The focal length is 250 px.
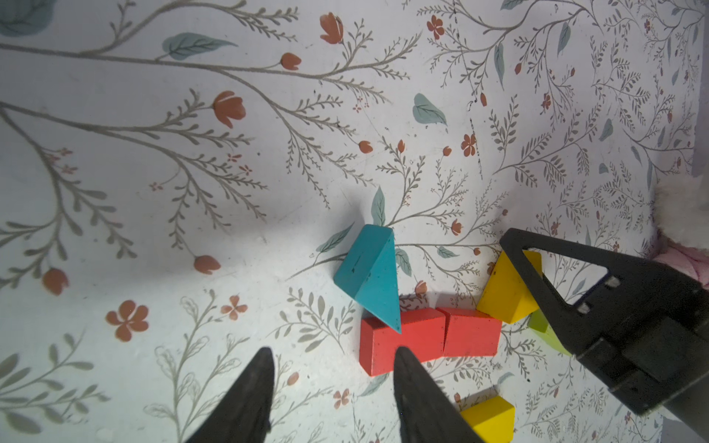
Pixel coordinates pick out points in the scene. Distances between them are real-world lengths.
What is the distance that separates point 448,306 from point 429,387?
0.450ft

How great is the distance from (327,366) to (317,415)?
2.9cm

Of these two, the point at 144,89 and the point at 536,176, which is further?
the point at 536,176

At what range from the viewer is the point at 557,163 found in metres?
0.238

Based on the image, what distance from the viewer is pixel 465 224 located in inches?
7.66

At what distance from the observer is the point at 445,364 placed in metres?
0.197

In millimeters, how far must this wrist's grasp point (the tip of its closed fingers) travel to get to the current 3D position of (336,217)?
76

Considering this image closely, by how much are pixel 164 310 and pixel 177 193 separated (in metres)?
0.053

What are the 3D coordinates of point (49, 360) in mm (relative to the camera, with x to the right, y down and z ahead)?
(-121, 56, 104)

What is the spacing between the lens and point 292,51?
13.3 centimetres

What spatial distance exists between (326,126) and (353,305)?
105 mm

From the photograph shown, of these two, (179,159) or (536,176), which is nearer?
(179,159)

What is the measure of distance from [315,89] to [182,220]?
0.095 metres

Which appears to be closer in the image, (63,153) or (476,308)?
(63,153)

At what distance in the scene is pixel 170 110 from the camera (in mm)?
114

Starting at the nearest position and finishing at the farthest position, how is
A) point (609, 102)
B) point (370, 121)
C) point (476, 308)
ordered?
point (370, 121) < point (476, 308) < point (609, 102)

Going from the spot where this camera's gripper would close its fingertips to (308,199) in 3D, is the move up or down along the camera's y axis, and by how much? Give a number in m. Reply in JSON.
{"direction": "up", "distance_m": 0.061}

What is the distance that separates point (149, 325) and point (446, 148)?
203 mm

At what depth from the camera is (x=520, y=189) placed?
0.218m

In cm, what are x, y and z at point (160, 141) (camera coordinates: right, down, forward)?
(-8.1, -3.4, 11.3)

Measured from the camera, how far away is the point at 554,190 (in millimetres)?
239

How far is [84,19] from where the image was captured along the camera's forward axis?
100 mm

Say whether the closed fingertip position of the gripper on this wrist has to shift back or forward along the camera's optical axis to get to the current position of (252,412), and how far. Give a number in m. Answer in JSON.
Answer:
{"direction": "back", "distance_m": 0.025}

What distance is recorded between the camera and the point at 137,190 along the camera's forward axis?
11.1 centimetres

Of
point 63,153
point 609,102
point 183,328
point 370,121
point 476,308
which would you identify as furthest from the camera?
point 609,102

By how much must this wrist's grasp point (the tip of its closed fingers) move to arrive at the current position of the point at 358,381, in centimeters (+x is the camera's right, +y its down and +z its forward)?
(1.4, 5.1, 7.1)

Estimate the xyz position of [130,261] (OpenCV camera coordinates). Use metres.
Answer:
(-0.094, 0.018, 0.112)
